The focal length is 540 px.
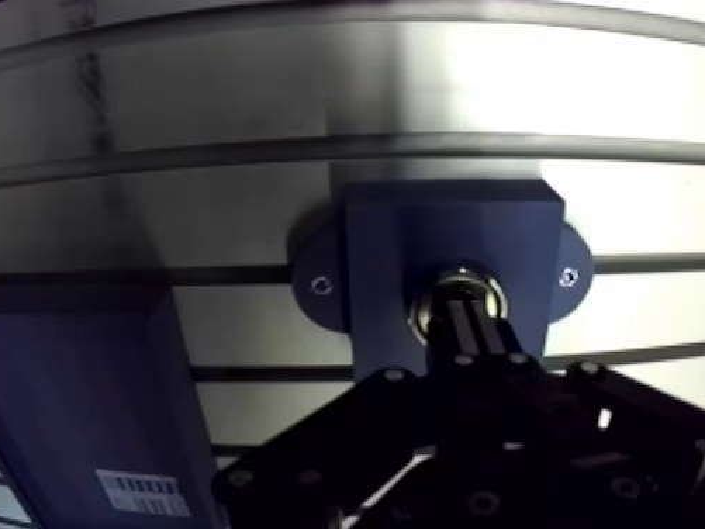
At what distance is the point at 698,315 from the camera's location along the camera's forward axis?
220 millimetres

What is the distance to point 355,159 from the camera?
0.193 m

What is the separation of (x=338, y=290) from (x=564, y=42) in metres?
0.125

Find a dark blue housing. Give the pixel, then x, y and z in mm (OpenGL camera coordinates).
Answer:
[396,232], at (14, 10, -177)

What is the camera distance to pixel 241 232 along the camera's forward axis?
0.206 metres

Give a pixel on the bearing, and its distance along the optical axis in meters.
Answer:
(459, 279), 0.179 meters

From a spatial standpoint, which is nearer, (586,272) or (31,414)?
(586,272)

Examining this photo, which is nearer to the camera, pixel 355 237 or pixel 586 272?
pixel 355 237

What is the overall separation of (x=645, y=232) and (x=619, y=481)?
15.3cm

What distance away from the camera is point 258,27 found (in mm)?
172

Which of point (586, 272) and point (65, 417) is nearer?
point (586, 272)

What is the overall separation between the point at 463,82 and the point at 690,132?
0.097 m

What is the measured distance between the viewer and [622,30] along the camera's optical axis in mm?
170

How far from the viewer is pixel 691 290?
21.4 cm

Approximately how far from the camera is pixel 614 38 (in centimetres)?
16.8

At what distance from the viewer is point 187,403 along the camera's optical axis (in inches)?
9.12

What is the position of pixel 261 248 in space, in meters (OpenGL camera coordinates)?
(-0.036, 0.006, -0.208)

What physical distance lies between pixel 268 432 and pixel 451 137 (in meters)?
0.161

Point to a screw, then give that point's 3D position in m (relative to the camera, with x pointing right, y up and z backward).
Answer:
(322, 284), at (-0.011, -0.008, -0.205)

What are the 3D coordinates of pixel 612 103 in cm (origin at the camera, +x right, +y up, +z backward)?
(9.7, 6.1, -17.9)
